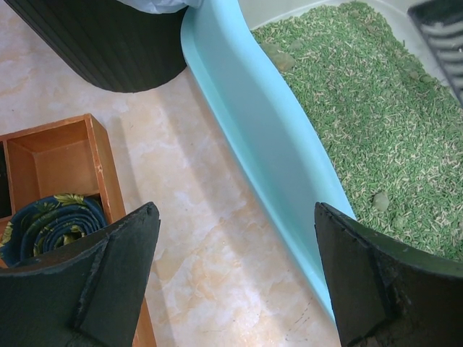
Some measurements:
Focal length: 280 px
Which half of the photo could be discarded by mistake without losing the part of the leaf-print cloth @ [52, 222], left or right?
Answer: Right.
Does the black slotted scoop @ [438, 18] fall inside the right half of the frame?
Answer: Yes.
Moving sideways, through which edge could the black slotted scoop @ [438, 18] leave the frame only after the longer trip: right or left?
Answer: Left.
